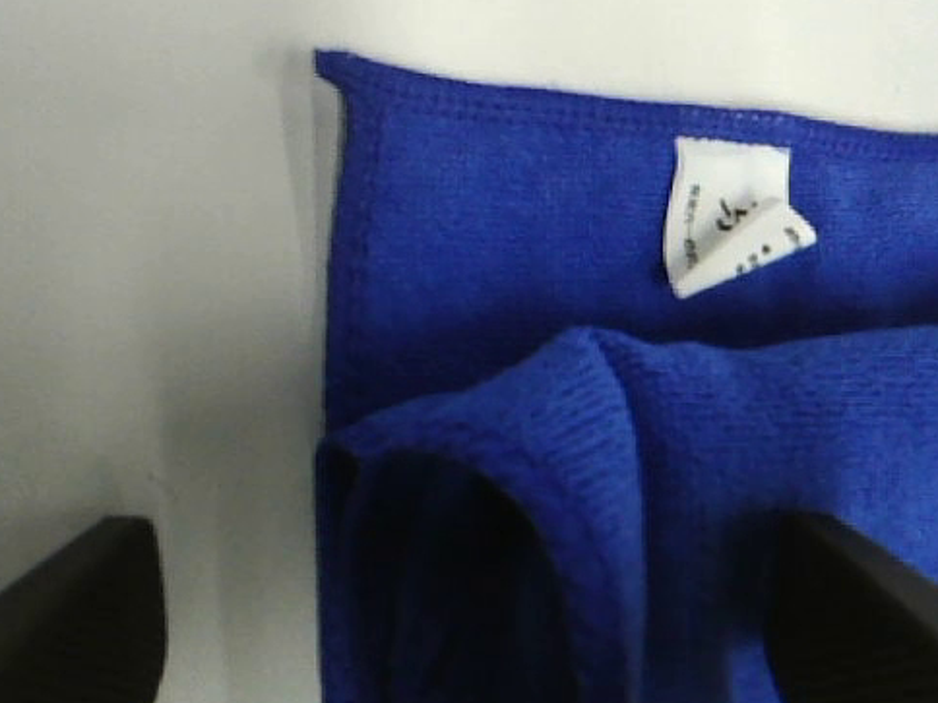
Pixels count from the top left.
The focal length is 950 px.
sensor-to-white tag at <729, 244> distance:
13.4 cm
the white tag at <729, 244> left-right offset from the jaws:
3.8 cm to the right
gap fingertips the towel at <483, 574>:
0.9 cm
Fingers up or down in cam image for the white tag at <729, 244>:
up
